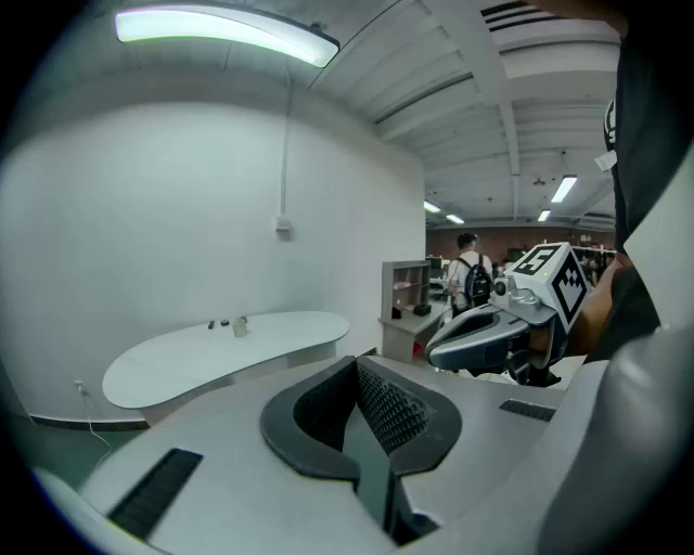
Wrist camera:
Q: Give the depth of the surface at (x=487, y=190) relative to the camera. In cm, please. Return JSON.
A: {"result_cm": 259.5}
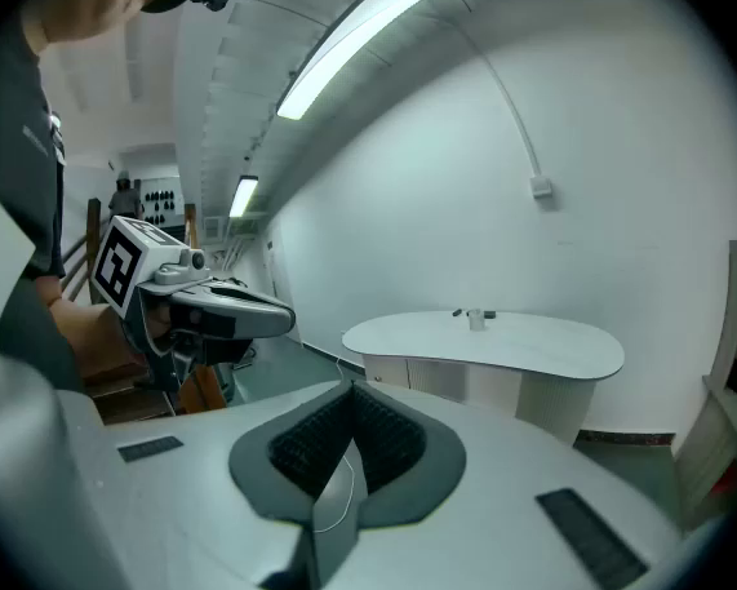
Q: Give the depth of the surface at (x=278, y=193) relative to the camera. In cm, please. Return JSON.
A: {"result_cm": 249.3}
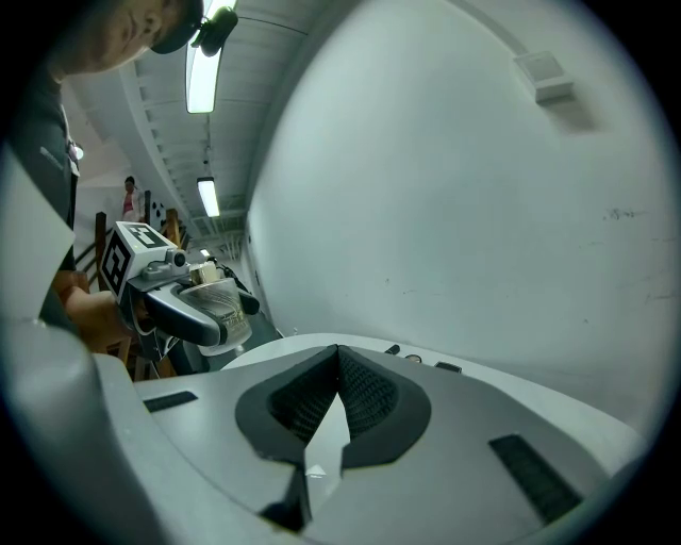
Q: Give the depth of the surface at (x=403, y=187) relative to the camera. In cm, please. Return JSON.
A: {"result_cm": 38.0}
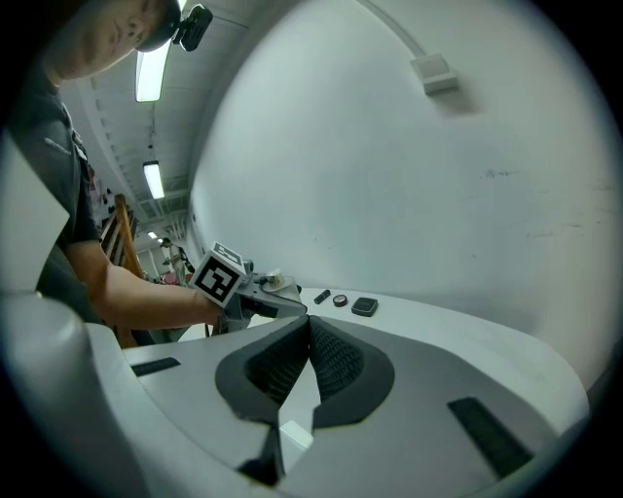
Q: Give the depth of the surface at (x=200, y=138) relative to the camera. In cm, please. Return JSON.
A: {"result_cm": 119.8}
